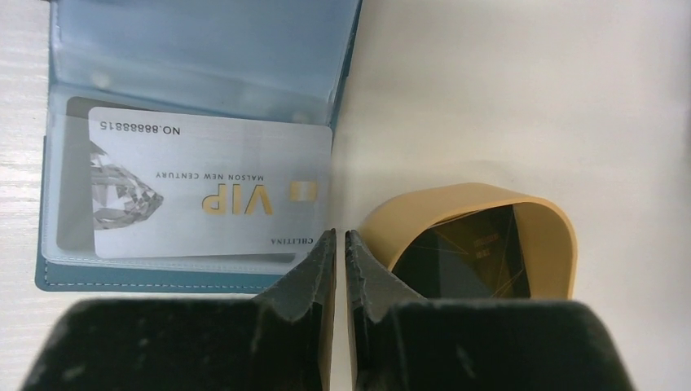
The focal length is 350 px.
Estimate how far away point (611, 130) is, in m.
0.207
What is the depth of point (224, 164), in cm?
13.6
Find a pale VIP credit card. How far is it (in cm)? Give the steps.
Pixel: (209, 183)
Edge pixels: (92, 182), (327, 182)
Size in the image = 327 − 92 = 235 px
Physical size ≈ 8.7 cm
Depth = focal length × physical size / size in the image = 350 × 8.7 / 235 = 13.0 cm
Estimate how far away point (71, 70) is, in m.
0.116
